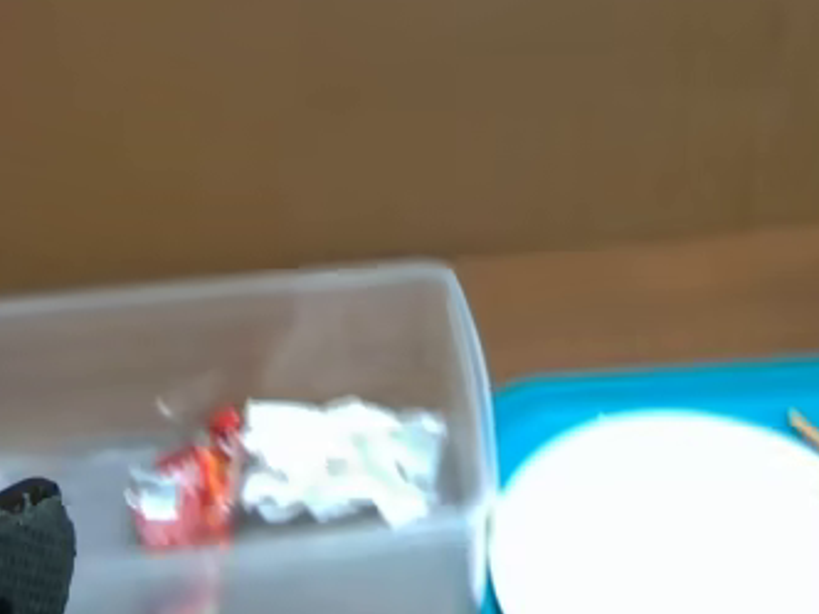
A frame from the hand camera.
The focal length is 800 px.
Under 80 centimeters from my fingertips to the round white plate located at (667, 514)?
A: No B: Yes
B
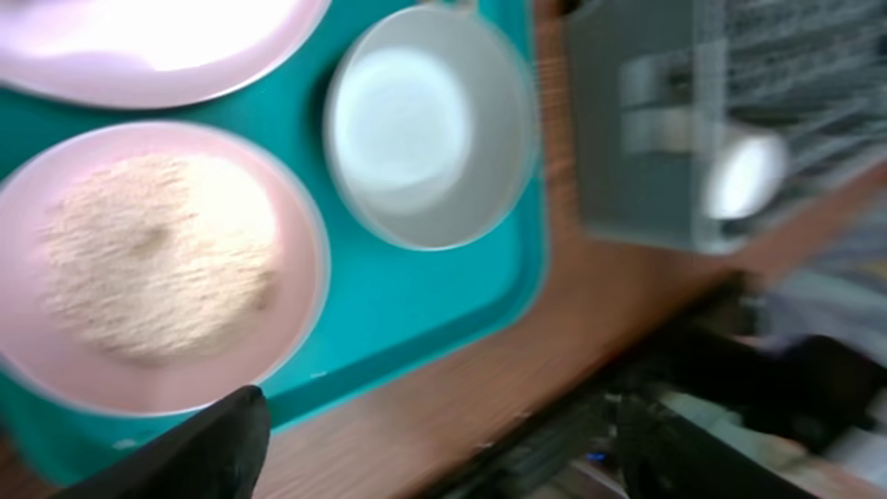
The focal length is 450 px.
Under 30 centimeters from my fingertips to the bowl located at (106, 386)?
A: No B: Yes
B
